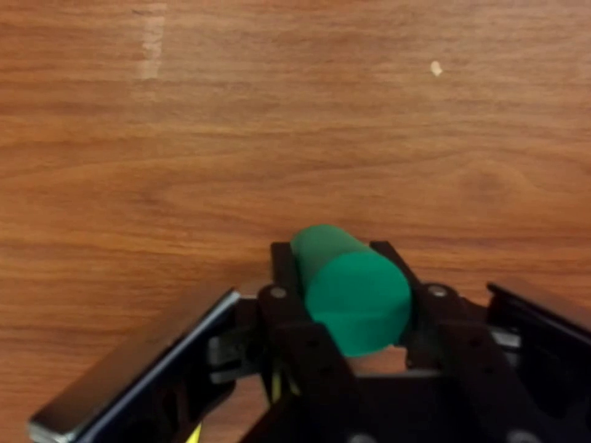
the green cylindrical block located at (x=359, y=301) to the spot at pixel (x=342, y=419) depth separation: 59 millimetres
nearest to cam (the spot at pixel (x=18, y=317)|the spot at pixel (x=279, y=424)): the spot at pixel (x=279, y=424)
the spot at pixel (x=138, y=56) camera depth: 173 millimetres
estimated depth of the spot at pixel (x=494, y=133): 186 millimetres
